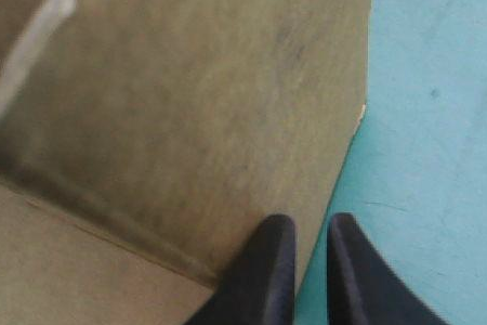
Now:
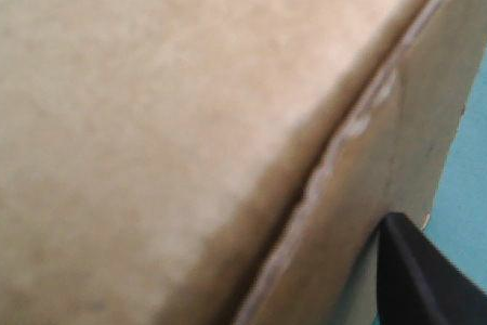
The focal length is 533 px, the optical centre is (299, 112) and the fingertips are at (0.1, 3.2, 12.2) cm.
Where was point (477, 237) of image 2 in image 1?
[414, 102]
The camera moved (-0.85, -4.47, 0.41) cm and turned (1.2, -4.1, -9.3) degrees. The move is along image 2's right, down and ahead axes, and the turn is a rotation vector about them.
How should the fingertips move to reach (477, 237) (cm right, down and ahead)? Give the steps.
Same point in image 1: (414, 102)
Lens distortion: small
Corrected for the turn = (414, 102) rotated by (-1.2, 4.1, 9.3) degrees = (454, 135)
Disparity in y = 135 - 237 = -102 px
Pixels from centre = 135 - 112 = 23 px
Depth = (focal length * move down - pixels from centre * move ahead) / disparity = (533 * (-4.47) - 23 * 0.41) / (-102) = (-2382.51 - 9.43) / (-102) = -2391.94 / (-102) = 23.5 cm
Right of the camera = (x - centre x) * depth / focal length = (477 - 299) * 23.5 / 533 = 7.8 cm
Down from the camera = (y - centre y) * depth / focal length = (237 - 112) * 23.5 / 533 = 5.5 cm
Offset = (right, down, depth) - fingertips = (7.8, 5.5, 23.5) - (0.1, 3.2, 12.2) = (7.7, 2.3, 11.3) cm
Would the fingertips close on that exact spot? no
